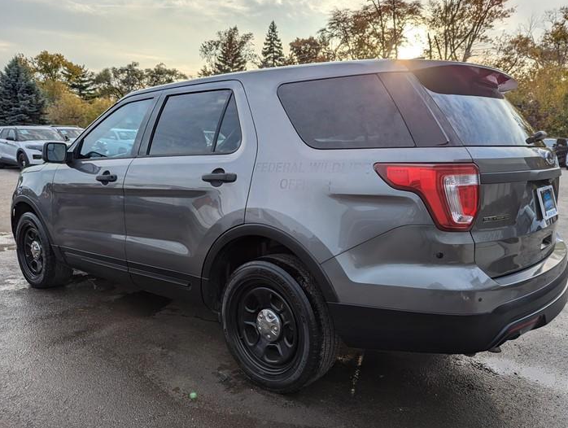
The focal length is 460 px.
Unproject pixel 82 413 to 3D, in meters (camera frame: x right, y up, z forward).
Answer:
(-1.13, -1.13, 2.61)

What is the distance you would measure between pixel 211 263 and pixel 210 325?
1.09m

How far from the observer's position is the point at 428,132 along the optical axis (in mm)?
2244

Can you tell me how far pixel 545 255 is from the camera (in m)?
2.63

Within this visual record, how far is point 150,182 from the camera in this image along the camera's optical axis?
131 inches

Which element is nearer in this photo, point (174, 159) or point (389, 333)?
point (389, 333)

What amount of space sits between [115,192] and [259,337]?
5.51 ft

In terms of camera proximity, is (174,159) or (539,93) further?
(539,93)

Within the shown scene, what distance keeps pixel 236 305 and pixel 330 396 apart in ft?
2.65

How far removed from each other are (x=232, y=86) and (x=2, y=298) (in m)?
3.21

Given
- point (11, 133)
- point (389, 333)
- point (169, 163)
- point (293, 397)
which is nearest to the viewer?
point (389, 333)

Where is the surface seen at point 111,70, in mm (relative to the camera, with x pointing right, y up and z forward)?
(-26320, 21970, 71901)

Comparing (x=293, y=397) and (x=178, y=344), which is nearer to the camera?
(x=293, y=397)

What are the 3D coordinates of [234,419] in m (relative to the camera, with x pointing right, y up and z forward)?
(-0.27, -1.14, 2.55)

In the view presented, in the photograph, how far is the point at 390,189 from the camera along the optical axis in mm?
2228

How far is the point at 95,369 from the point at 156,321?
86cm

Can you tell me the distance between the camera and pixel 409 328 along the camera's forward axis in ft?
7.41

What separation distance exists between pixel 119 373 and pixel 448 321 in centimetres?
214

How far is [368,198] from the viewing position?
7.48 ft

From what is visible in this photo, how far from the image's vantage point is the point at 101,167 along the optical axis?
151 inches

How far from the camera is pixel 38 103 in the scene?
43.5 m

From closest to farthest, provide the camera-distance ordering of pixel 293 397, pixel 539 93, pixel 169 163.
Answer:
pixel 293 397
pixel 169 163
pixel 539 93

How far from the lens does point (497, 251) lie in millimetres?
2251
